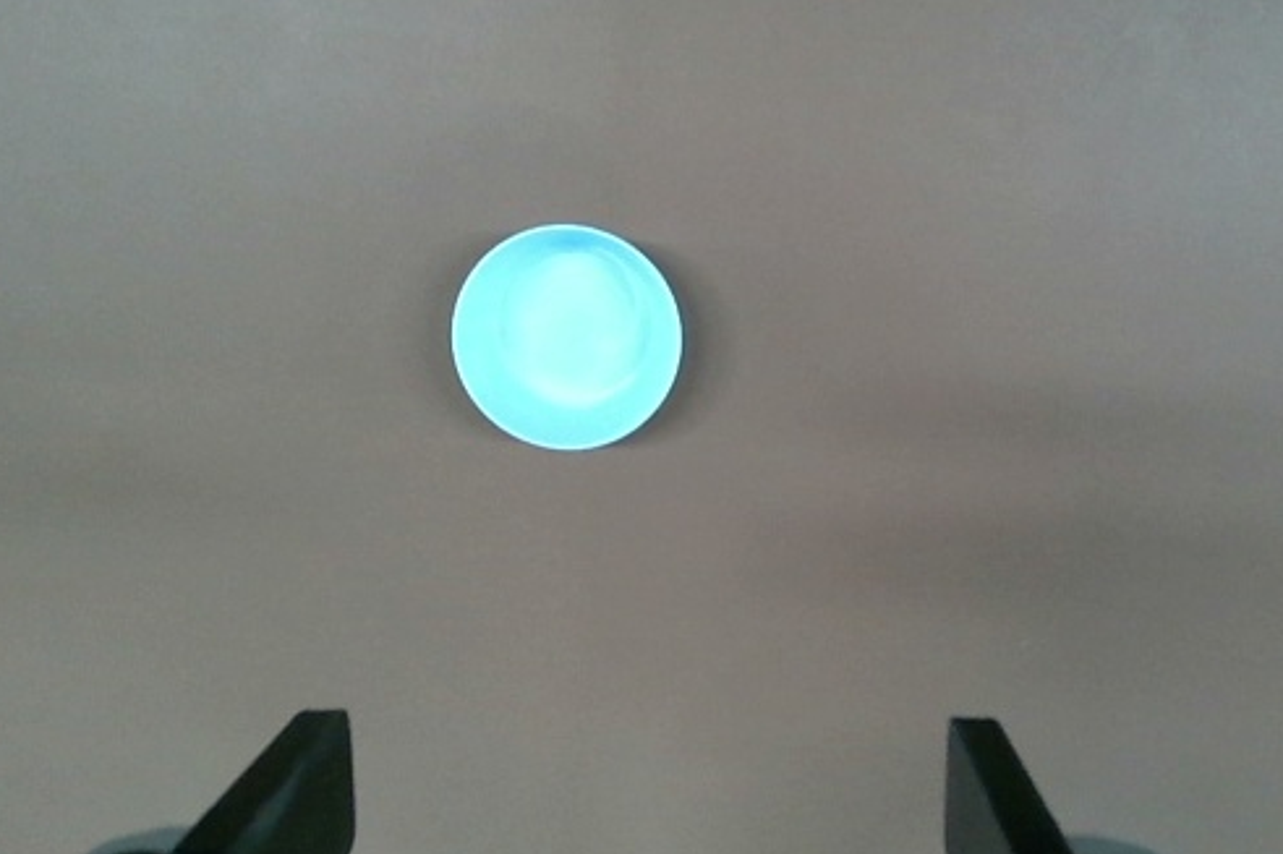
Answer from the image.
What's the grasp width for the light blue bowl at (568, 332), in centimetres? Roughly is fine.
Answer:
12cm.
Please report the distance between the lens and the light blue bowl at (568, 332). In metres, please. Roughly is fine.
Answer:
0.57m.
